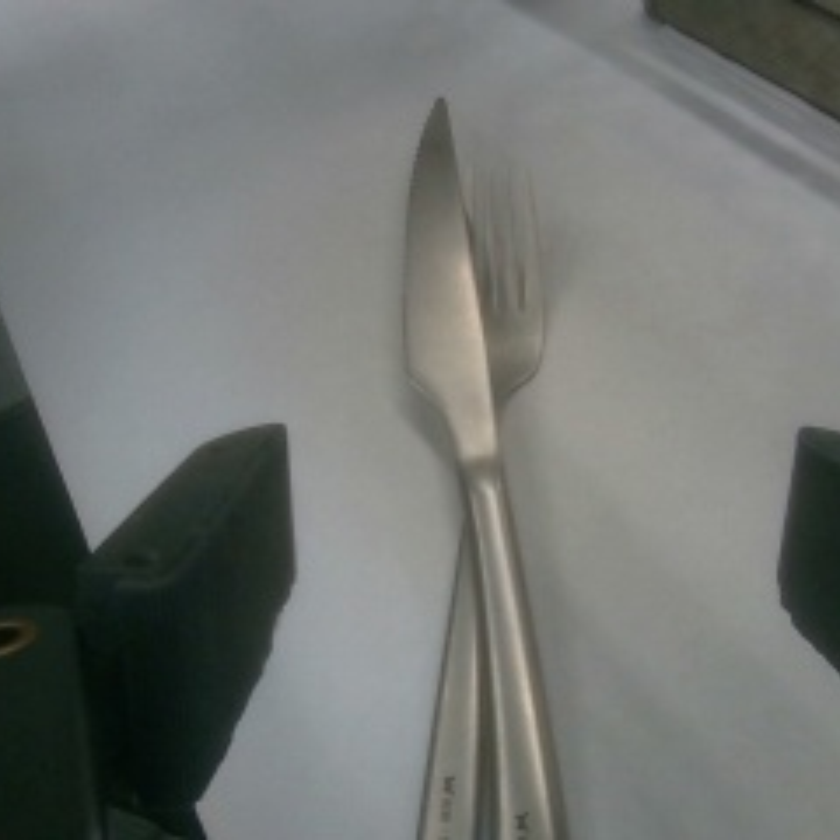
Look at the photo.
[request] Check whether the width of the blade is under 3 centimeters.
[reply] yep
